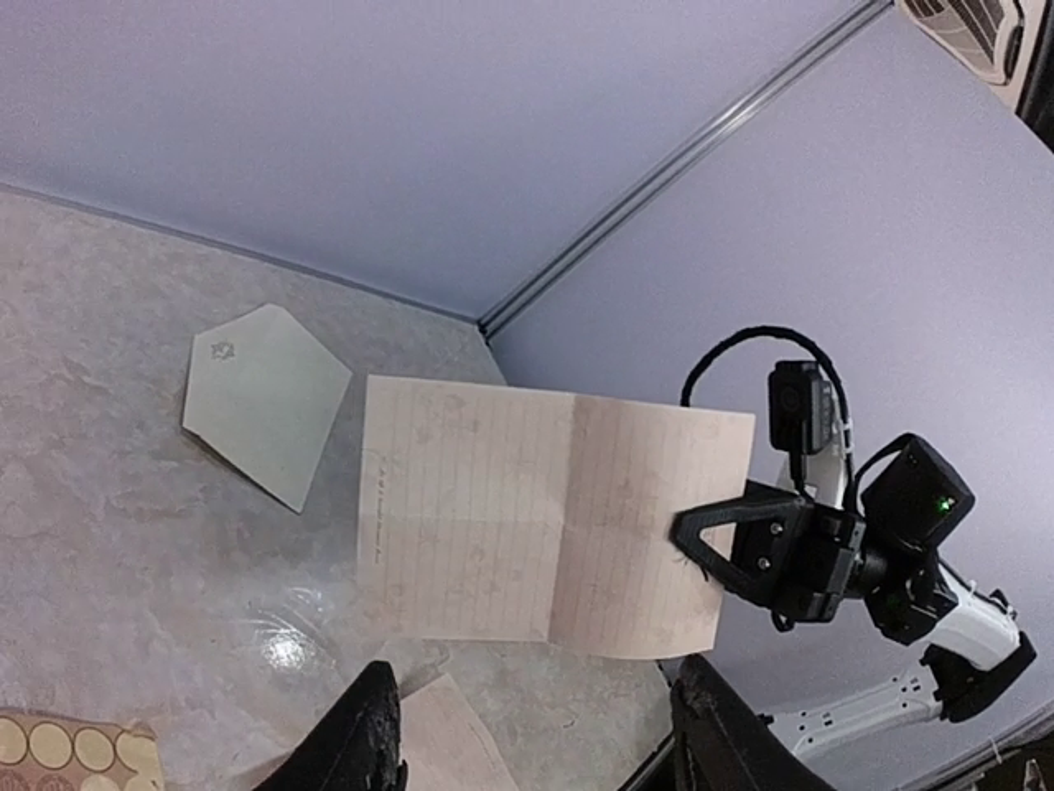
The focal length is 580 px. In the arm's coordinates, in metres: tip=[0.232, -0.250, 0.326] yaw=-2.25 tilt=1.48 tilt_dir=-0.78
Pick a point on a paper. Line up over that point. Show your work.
Paper: pixel (517, 510)
Going straight down, the gripper lands: below the image
Offset right in the image ≈ 0.079 m
Offset up in the image ≈ 0.162 m
Image right, in the arm's axes = (cos(yaw), sin(yaw)) = (cos(-2.25), sin(-2.25)) = (-0.628, -0.778)
Image up, in the arm's axes = (-sin(yaw), cos(yaw)) = (0.778, -0.628)
Move = offset right × image right + offset up × image up = 0.079 × (-0.628, -0.778) + 0.162 × (0.778, -0.628) = (0.076, -0.163) m
New position = tip + move = (0.232, -0.250) + (0.076, -0.163) = (0.308, -0.413) m
Length of the move = √(0.076² + (-0.163)²) = 0.180 m
Lined up to begin with (within 0.02 m)? 0.180 ≥ 0.02, so no
